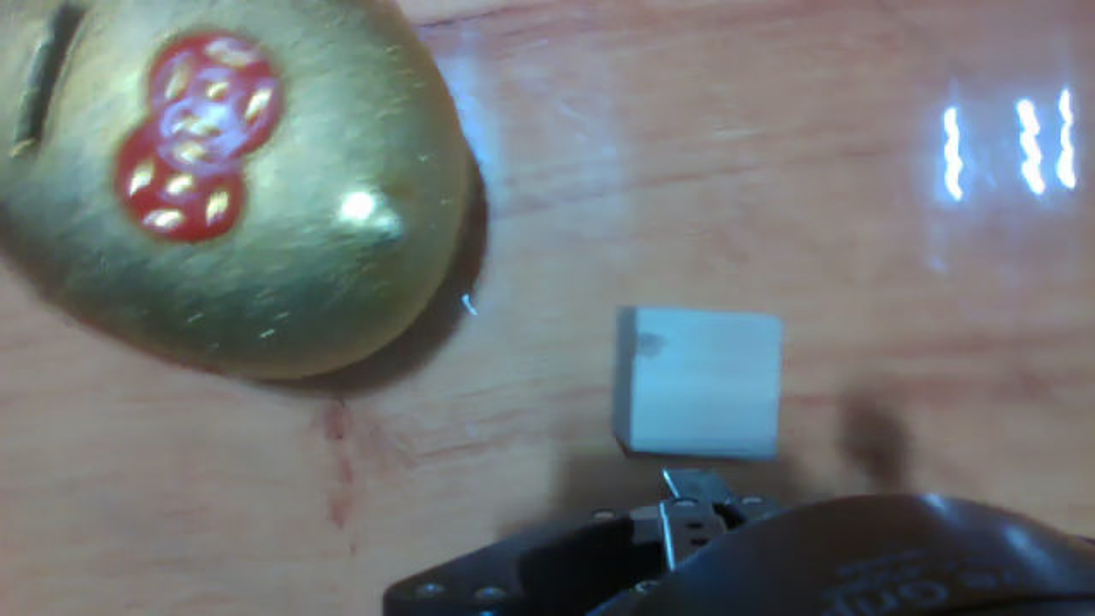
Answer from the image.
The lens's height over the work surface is 31.0 cm.
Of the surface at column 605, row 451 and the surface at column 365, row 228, the surface at column 605, row 451 is lower.
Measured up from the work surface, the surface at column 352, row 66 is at 10.9 cm.
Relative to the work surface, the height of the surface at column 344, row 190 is 11.2 cm.
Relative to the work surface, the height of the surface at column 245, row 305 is 10.3 cm.
